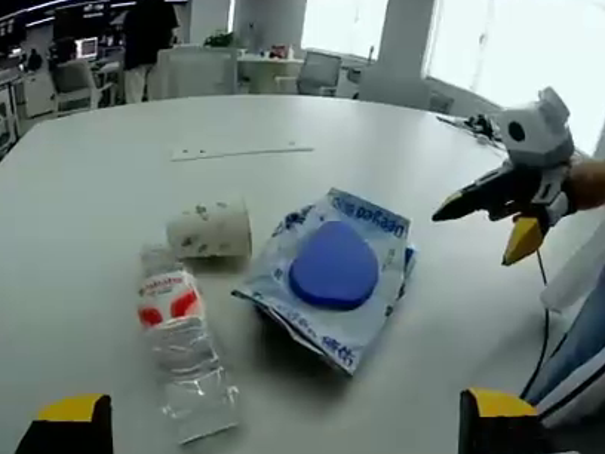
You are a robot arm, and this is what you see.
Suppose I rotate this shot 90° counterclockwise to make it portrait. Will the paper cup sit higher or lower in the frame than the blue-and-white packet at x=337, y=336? lower
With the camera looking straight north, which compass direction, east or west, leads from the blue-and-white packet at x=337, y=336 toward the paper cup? west
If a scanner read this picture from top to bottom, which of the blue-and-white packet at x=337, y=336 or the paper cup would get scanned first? the paper cup
